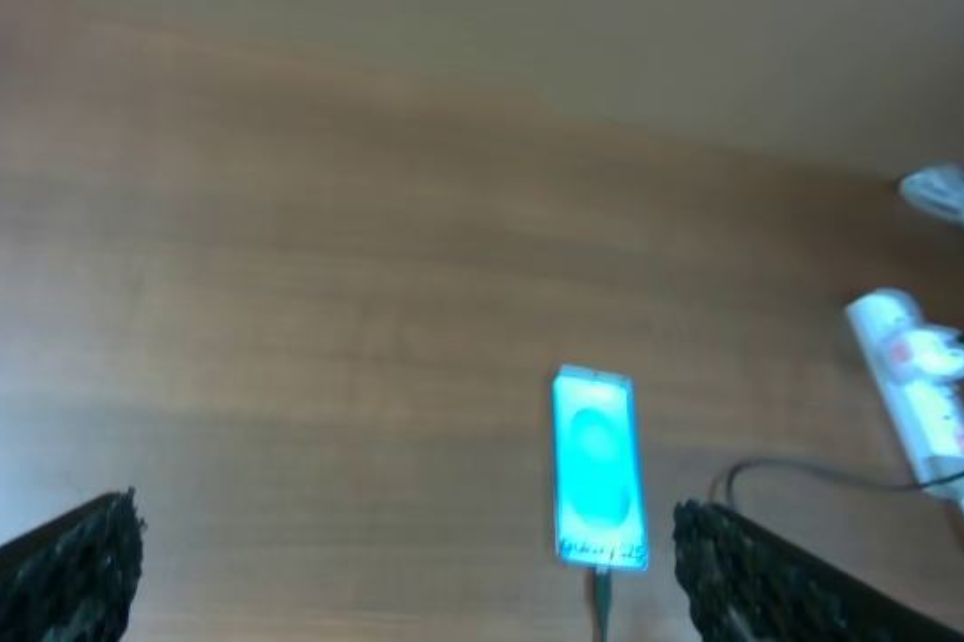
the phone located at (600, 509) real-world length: 0.156 m.
